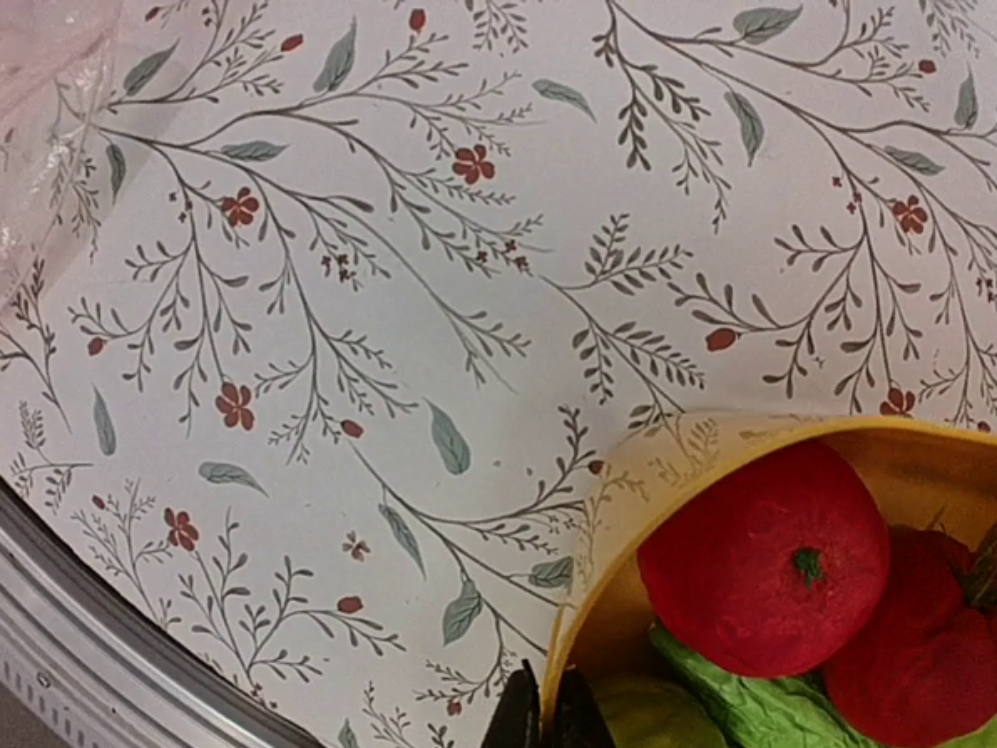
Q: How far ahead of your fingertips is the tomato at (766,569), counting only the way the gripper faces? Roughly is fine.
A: Something like 3 cm.
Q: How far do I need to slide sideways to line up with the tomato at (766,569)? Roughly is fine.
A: Approximately 5 cm right.
